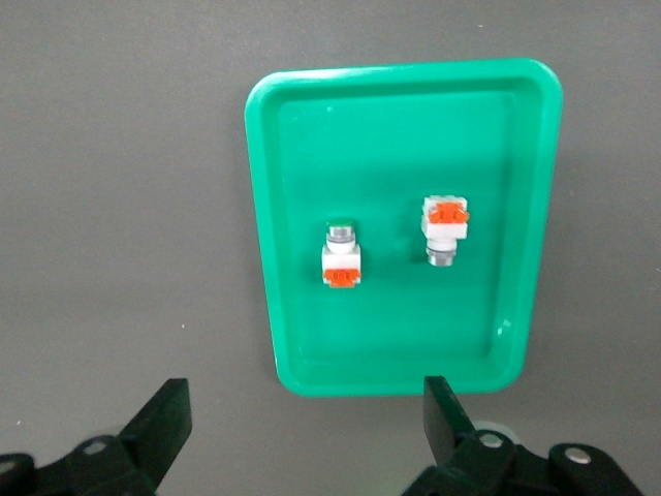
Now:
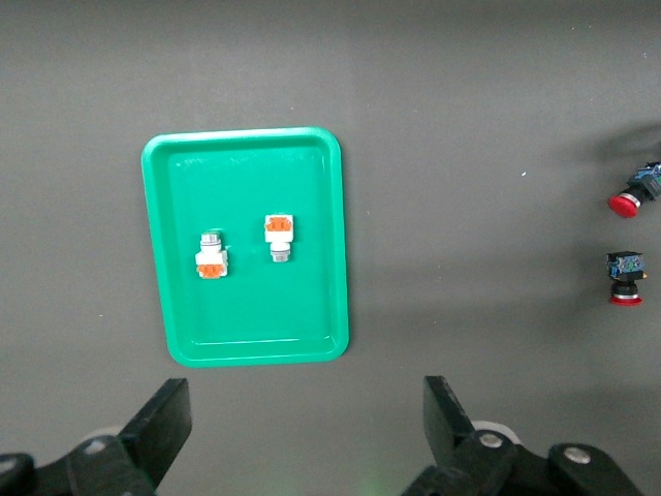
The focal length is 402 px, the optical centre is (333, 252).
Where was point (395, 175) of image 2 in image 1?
[625, 136]
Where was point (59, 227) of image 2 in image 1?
[121, 211]
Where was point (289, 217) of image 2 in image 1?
[463, 202]
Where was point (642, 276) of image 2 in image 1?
out of view
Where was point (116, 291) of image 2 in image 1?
[201, 297]
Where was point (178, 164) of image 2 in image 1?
[294, 118]
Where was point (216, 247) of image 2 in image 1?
[349, 244]
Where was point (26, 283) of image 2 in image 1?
[82, 285]
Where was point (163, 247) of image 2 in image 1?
[274, 244]
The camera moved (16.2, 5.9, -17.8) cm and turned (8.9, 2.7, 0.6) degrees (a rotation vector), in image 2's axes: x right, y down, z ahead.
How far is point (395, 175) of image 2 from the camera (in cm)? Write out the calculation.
Match in image 1: (625, 136)
Lens distortion: small
Corrected for the turn = (625, 136) rotated by (-8.9, -2.7, -0.6) degrees = (588, 201)
Parallax in x = 588 − 395 = 193 px
Pixels from centre = 588 − 333 = 255 px
Depth = (focal length × move right − pixels from centre × move ahead) / parallax = (402 × 16.2 − 255 × (-17.8)) / 193 = (6512.4 − (-4539)) / 193 = 11051.4 / 193 = 57.3 cm
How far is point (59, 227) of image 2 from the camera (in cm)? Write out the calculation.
Match in image 1: (121, 211)
Lens distortion: small
Corrected for the turn = (121, 211) rotated by (-8.9, -2.7, -0.6) degrees = (97, 276)
Parallax in y = 276 − 227 = 49 px
Pixels from centre = 276 − 252 = 24 px
Depth = (focal length × move down − pixels from centre × move ahead) / parallax = (402 × 5.9 − 24 × (-17.8)) / 49 = (2371.8 − (-427.2)) / 49 = 2799 / 49 = 57.1 cm
